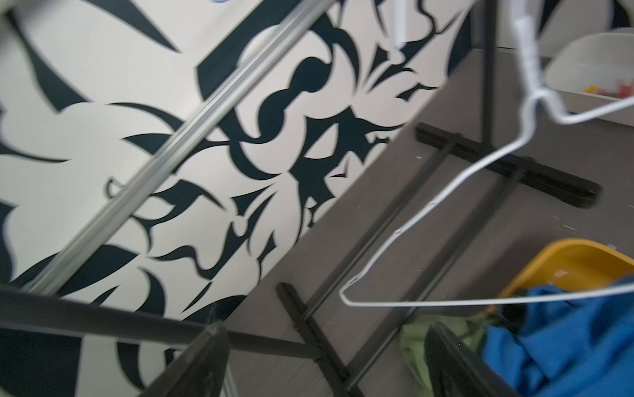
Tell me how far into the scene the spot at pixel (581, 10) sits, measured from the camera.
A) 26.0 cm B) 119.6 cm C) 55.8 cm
C)
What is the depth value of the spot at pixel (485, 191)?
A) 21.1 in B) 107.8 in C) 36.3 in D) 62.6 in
A)
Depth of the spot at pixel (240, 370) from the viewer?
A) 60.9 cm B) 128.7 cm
A)
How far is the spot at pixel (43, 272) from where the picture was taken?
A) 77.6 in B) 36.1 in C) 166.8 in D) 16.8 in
D)
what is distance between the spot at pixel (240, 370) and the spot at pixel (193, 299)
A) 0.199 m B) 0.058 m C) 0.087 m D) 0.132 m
A)
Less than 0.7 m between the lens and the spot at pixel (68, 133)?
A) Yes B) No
A)
